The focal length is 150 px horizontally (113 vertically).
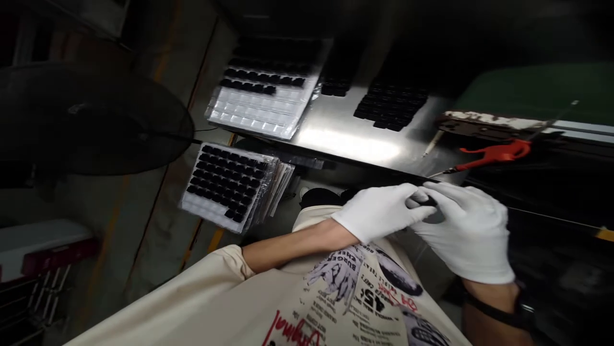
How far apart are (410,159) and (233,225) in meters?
0.937

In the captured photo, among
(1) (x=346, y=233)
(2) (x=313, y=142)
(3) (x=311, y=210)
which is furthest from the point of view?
(2) (x=313, y=142)

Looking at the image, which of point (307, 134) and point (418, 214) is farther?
point (307, 134)

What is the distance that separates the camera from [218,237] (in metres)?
1.814

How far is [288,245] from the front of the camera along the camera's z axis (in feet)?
0.776

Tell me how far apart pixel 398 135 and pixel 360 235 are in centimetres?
57.6

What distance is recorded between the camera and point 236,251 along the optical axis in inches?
10.47

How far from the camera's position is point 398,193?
20.6 centimetres

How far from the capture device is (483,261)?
0.186 metres

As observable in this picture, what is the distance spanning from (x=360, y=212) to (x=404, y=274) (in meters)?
0.155

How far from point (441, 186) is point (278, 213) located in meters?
1.233

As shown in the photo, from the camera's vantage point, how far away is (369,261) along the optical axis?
0.216m

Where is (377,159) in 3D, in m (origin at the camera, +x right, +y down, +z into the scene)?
(0.290, -0.078, 0.598)

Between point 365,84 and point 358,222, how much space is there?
0.710 m

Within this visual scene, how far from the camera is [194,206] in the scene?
89.6cm

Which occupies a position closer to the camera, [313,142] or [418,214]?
[418,214]

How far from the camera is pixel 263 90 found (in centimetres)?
66.4

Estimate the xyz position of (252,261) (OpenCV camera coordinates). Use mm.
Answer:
(-87, 192, 249)

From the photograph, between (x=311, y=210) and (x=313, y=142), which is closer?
(x=311, y=210)

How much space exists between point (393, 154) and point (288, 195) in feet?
3.162

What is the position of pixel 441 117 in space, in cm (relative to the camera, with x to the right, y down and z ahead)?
(38.8, -21.5, 42.6)

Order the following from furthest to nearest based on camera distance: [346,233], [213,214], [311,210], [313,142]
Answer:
[213,214], [313,142], [311,210], [346,233]

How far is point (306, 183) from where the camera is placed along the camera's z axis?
1469 mm
